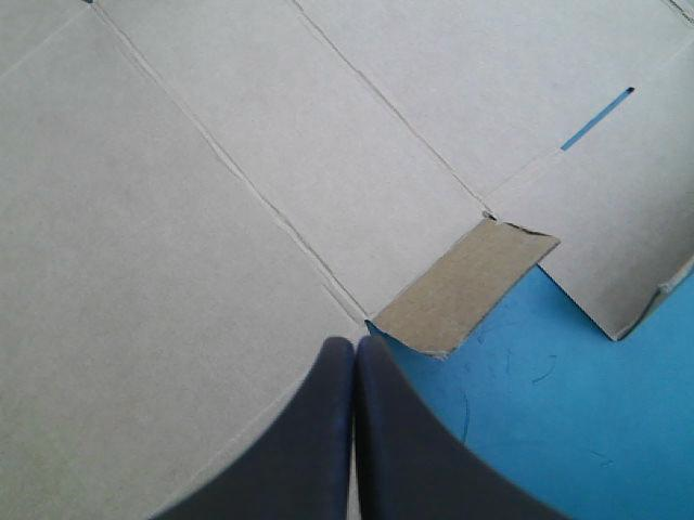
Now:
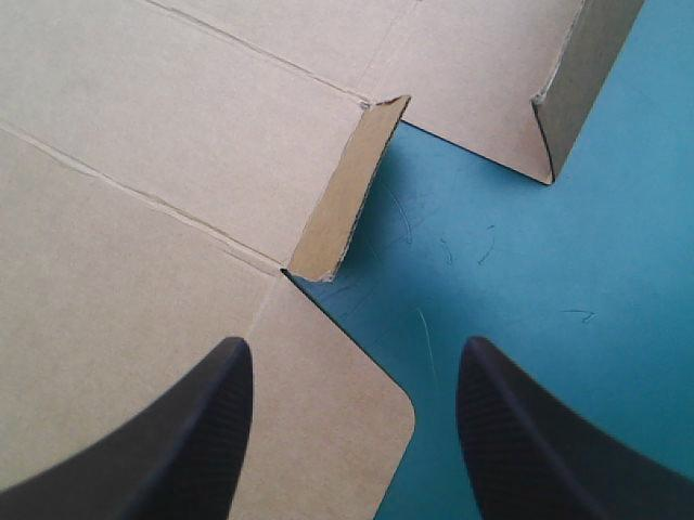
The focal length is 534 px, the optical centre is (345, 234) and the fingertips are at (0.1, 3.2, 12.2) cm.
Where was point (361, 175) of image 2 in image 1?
[491, 283]
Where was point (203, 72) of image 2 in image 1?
[363, 132]
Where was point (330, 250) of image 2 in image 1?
[443, 333]
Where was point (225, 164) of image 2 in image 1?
[352, 213]
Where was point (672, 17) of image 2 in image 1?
out of view
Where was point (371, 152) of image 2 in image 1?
[505, 267]
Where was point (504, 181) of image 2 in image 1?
[577, 322]
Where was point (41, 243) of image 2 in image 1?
[171, 214]
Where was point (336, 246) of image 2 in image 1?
[453, 333]
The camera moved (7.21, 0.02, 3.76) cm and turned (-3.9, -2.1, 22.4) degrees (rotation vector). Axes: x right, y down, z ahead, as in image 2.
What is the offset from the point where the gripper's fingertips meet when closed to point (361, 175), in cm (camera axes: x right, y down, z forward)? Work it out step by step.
Match in image 1: (491, 283)
Lens distortion: small
Without the rotation = (491, 283) rotated by (3.9, 2.1, -22.4) degrees = (512, 184)
Shift in x = 512 - 361 = 151 px
Pixels from centre = 512 - 345 = 167 px
Depth = (focal length × move right - pixels from centre × move ahead) / shift = (534 × 7.21 - 167 × 3.76) / 151 = (3850.14 - 627.92) / 151 = 3222.22 / 151 = 21.3 cm
Right of the camera = (x - centre x) × depth / focal length = (361 - 345) × 21.3 / 534 = 0.6 cm
Down from the camera = (y - centre y) × depth / focal length = (175 - 234) × 21.3 / 534 = -2.4 cm
Offset = (right, down, depth) - fingertips = (0.6, -2.4, 21.3) - (0.1, 3.2, 12.2) = (0.5, -5.6, 9.1) cm
Between the fingers? no
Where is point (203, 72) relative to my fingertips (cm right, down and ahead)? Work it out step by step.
Match in image 1: (363, 132)
Lens distortion: small
Without the rotation = (363, 132) rotated by (3.9, 2.1, -22.4) degrees = (335, 92)
Shift in x = 335 - 203 = 132 px
Pixels from centre = 335 - 345 = -10 px
Depth = (focal length × move right - pixels from centre × move ahead) / shift = (534 × 7.21 - (-10) × 3.76) / 132 = (3850.14 - (-37.6)) / 132 = 3887.74 / 132 = 29.5 cm
Right of the camera = (x - centre x) × depth / focal length = (203 - 345) × 29.5 / 534 = -7.8 cm
Down from the camera = (y - centre y) × depth / focal length = (72 - 234) × 29.5 / 534 = -8.9 cm
Offset = (right, down, depth) - fingertips = (-7.8, -8.9, 29.5) - (0.1, 3.2, 12.2) = (-7.9, -12.1, 17.3) cm
Between the fingers? no
